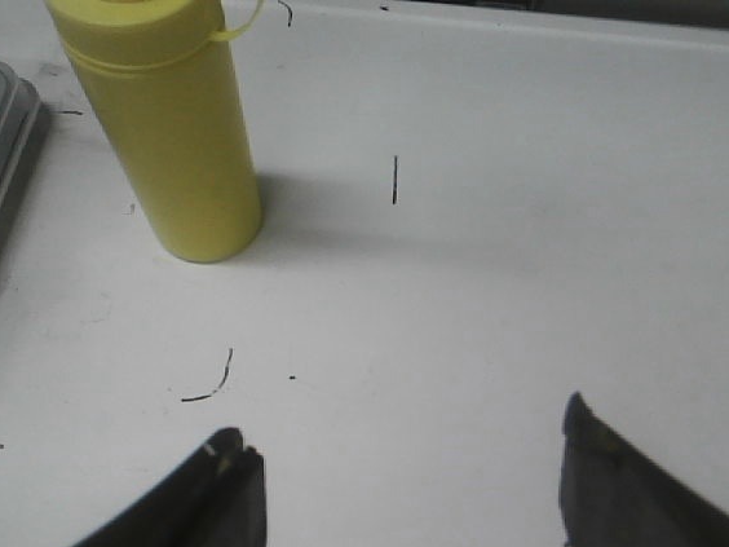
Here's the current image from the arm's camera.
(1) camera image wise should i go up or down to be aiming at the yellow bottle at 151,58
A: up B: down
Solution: A
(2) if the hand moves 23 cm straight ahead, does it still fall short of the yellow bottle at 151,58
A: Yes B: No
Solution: B
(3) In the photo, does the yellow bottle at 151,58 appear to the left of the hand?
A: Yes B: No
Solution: A
